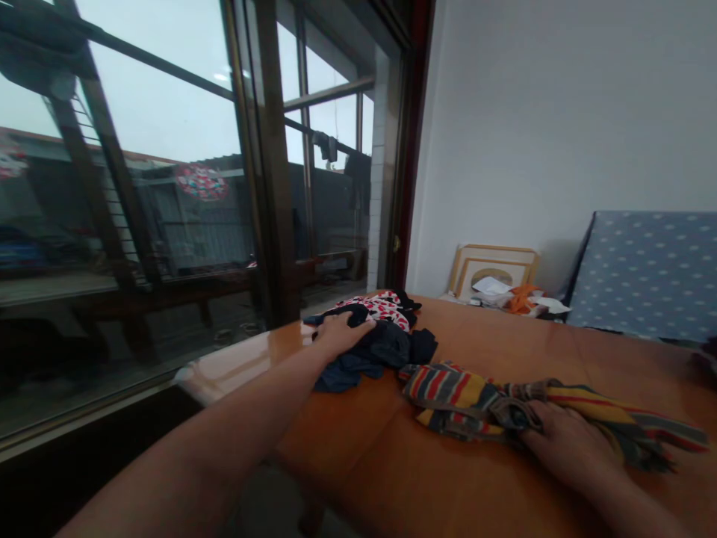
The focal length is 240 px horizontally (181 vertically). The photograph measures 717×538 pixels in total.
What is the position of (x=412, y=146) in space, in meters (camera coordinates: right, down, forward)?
(0.313, -0.915, 1.352)

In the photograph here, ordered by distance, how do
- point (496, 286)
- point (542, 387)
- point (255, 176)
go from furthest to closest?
point (496, 286) → point (255, 176) → point (542, 387)

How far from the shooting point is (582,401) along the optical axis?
0.303 m

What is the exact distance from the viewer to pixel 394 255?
60.94 inches

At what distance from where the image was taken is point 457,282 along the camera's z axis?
63.05 inches

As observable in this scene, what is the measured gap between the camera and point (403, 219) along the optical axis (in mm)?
1473

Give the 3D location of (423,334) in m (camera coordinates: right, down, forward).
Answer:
(0.179, 0.236, 0.625)

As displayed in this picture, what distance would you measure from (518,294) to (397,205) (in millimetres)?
986

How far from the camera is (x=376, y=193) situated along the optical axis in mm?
1550

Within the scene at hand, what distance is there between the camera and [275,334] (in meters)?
0.720

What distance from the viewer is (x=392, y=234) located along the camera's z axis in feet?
4.953

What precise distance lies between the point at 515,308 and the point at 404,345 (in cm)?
99.0

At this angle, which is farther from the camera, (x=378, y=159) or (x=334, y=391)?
(x=378, y=159)

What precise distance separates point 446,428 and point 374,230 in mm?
1466

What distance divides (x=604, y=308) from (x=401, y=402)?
1293mm

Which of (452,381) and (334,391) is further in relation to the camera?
(334,391)

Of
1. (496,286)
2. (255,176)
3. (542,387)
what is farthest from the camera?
(496,286)

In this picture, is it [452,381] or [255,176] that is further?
[255,176]

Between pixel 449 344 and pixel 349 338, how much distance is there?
30.4 cm

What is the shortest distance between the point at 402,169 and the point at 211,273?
1.255 metres

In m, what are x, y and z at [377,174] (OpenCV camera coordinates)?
(0.124, -0.775, 1.503)

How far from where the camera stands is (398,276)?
1.602 metres

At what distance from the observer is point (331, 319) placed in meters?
0.487
